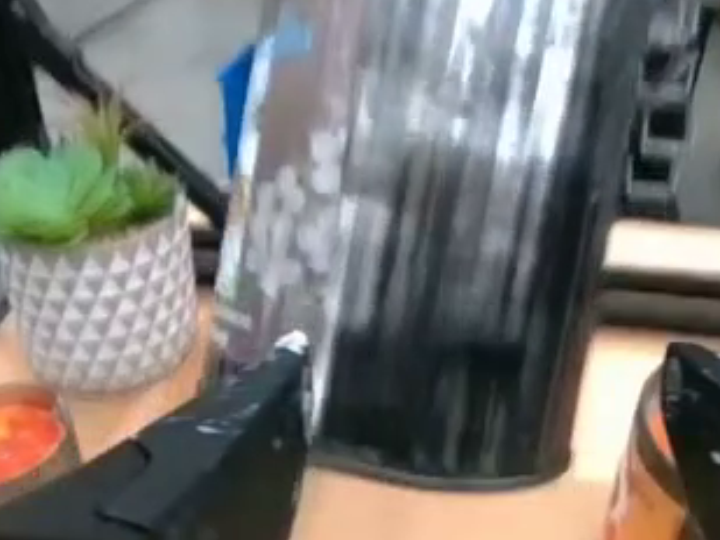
depth from camera for the jar at x=441, y=171
I need it in centimeters. Format: JSON
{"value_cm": 11.4}
Taking 73 centimeters as the threshold, is the point at x=66, y=375 beyond it from the camera? Format: JSON
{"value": false}
Checking: how far is the point at x=262, y=205 from my camera right now? I need it in centimeters. Format: JSON
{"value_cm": 12.6}
Please compute the straight-line distance between the point at x=262, y=205 and the jar at x=441, y=171. I need it in centimeters. Format: JSON
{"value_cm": 3.1}
distance from camera to the point at x=576, y=166? I need it in centimeters. Format: JSON
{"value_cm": 11.8}
Who is nearer to the camera, the point at x=341, y=443 or the point at x=120, y=350? Format: JSON
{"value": "point at x=341, y=443"}
Along the viewing direction, how far away is the point at x=401, y=441? I need it in centimeters. Format: JSON
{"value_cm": 11.8}
Distance from the point at x=66, y=375 to the point at x=120, y=350? I need it in centimeters. Format: JSON
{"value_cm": 4.6}
